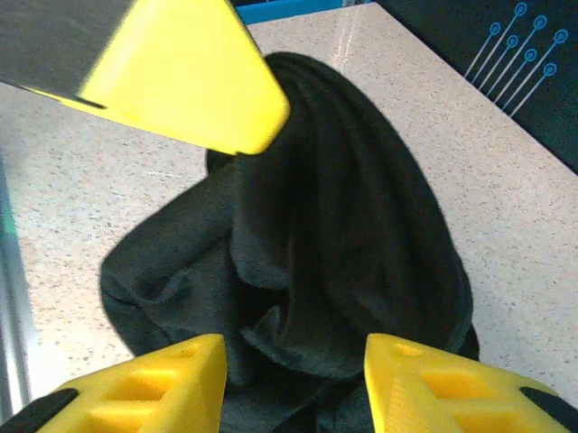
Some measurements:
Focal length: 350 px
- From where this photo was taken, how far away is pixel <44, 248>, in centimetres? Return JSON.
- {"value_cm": 36.3}
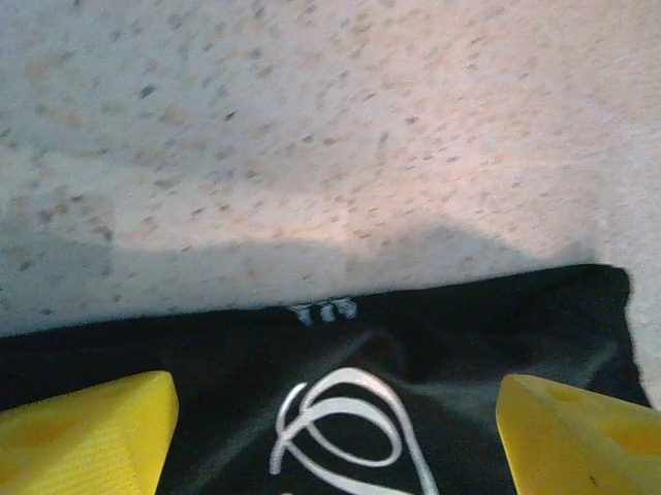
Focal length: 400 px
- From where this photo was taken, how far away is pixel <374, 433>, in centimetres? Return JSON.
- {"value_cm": 13.2}
